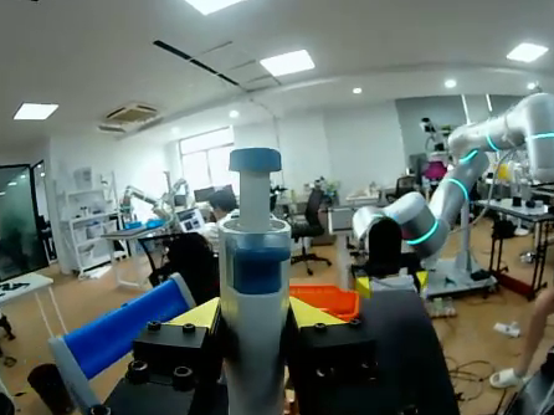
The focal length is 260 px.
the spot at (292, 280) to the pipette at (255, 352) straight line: 291 cm
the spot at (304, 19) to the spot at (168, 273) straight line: 249 cm
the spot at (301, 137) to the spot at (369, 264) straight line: 516 cm
